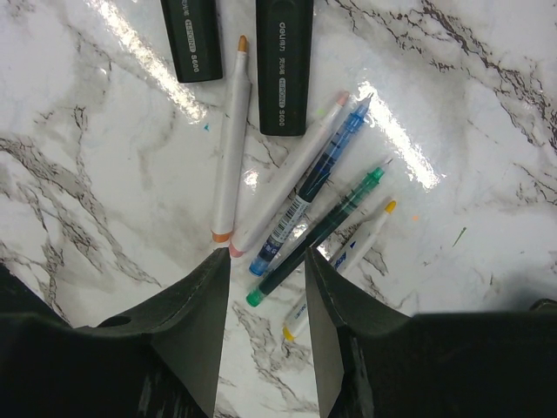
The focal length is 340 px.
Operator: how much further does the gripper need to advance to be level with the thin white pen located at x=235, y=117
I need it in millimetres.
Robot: The remaining forward travel before the fingers are even with the thin white pen located at x=235, y=117 is 71 millimeters.
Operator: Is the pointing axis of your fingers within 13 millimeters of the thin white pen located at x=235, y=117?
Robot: No
